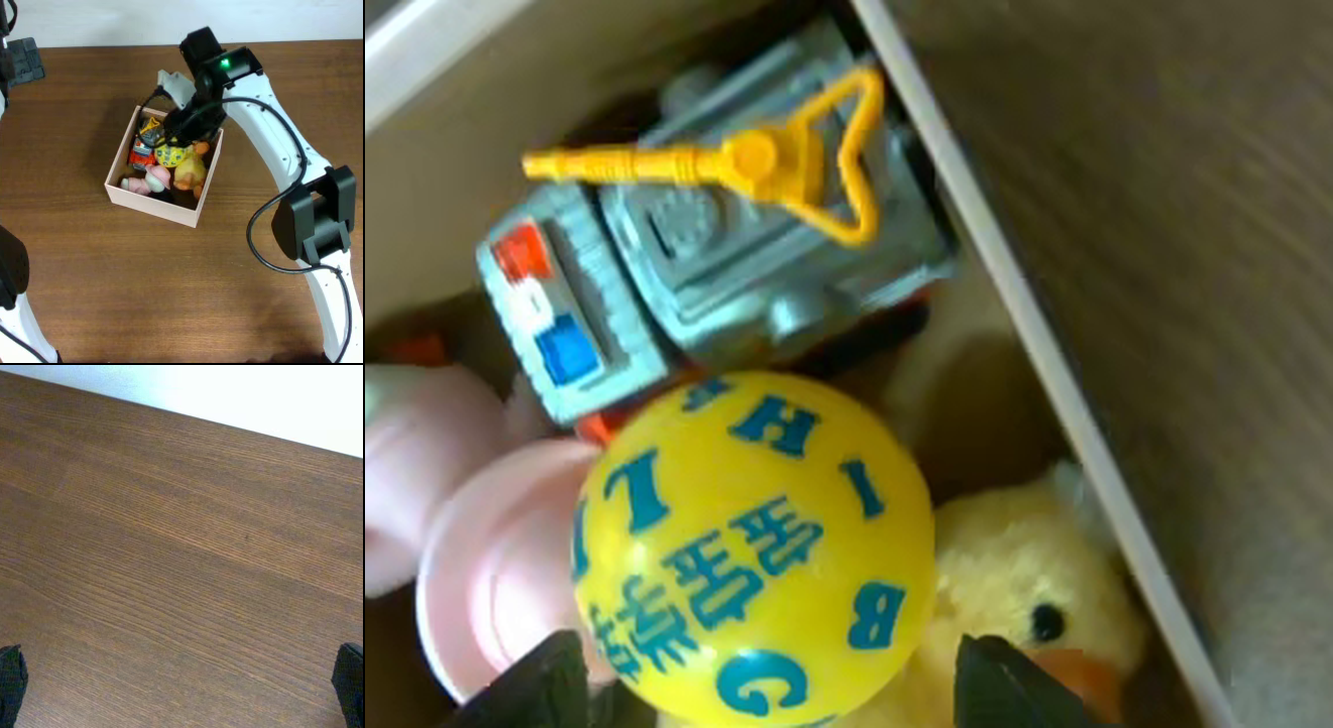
* **depth reading for the yellow plush duck at [1042, 594] (mm):** 141
* **the pink plush toy at [429, 478] sideways distance from gripper (mm; use signs: + is right):** -84
* **jaw tips to the pink plush toy at [429, 478] forward along the tool axis (mm):** 81
* **fingertip-to-grey toy vehicle at [720, 239] distance (mm):** 67
